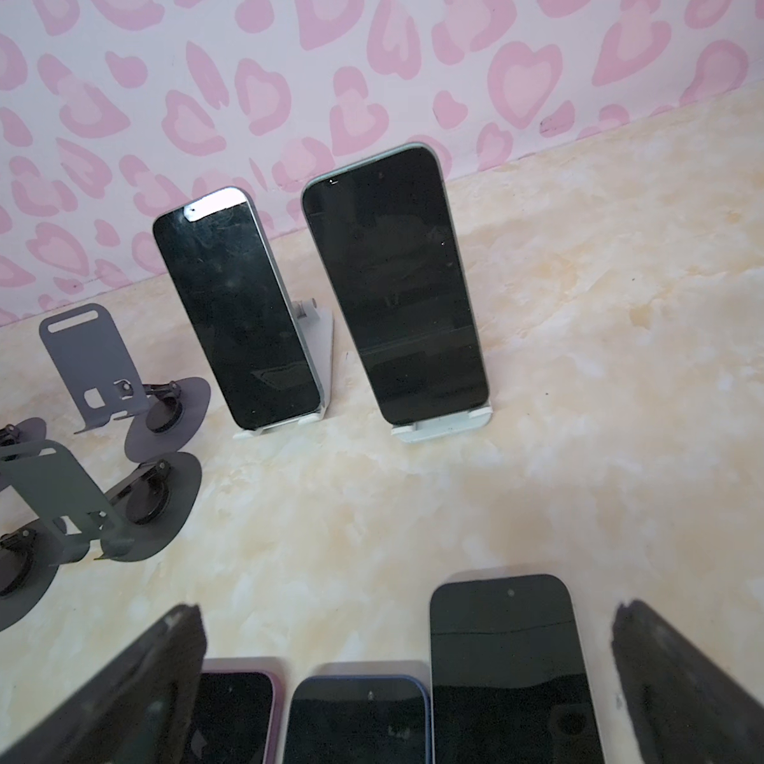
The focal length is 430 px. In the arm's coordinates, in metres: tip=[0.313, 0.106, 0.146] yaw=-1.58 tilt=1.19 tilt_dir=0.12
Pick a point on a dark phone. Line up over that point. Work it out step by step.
Dark phone: pixel (512, 691)
Where the gripper would land: (498, 702)
Error right in the image ≈ 0.007 m
Error up in the image ≈ 0.003 m
Image right, in the arm's axes = (cos(yaw), sin(yaw)) = (cos(-1.58), sin(-1.58)) = (-0.009, -1.000)
Image up, in the arm's axes = (-sin(yaw), cos(yaw)) = (1.000, -0.009)
Move = error right * image right + error up * image up = 0.007 * (-0.009, -1.000) + 0.003 * (1.000, -0.009) = (0.003, -0.007) m
Target = tip + move = (0.313, 0.106) + (0.003, -0.007) = (0.316, 0.099) m
Distance to move = sqrt(0.003^2 + (-0.007)^2) = 0.008 m
Lined up before the move (within 0.02 m)? 0.008 < 0.02, so yes
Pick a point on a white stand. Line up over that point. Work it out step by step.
White stand: pixel (465, 420)
Where the gripper would land: (498, 702)
Error right in the image ≈ -0.001 m
Error up in the image ≈ 0.139 m
Image right, in the arm's axes = (cos(yaw), sin(yaw)) = (cos(-1.58), sin(-1.58)) = (-0.009, -1.000)
Image up, in the arm's axes = (-sin(yaw), cos(yaw)) = (1.000, -0.009)
Move = error right * image right + error up * image up = -0.001 * (-0.009, -1.000) + 0.139 * (1.000, -0.009) = (0.139, 0.000) m
Target = tip + move = (0.313, 0.106) + (0.139, 0.000) = (0.452, 0.106) m
Distance to move = sqrt(0.139^2 + 0.000^2) = 0.139 m
Lined up before the move (within 0.02 m)? 0.139 >= 0.02, so no
